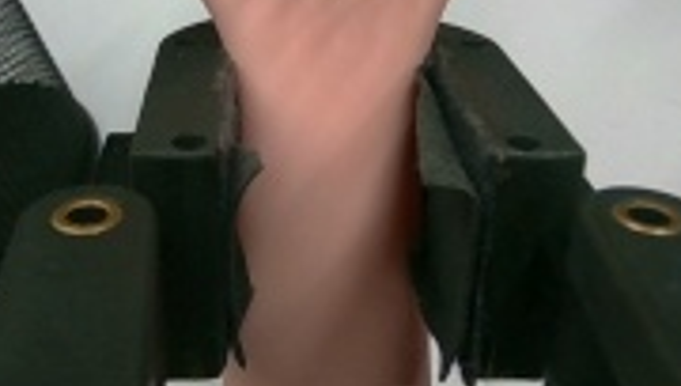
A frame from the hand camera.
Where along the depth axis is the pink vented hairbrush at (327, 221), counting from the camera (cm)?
about 9.8 cm

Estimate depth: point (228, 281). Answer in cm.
about 8.3 cm

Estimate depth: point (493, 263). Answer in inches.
about 3.2 in

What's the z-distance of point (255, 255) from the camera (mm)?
about 100 mm

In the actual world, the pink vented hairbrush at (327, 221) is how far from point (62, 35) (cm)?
about 23.3 cm

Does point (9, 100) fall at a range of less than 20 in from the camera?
yes

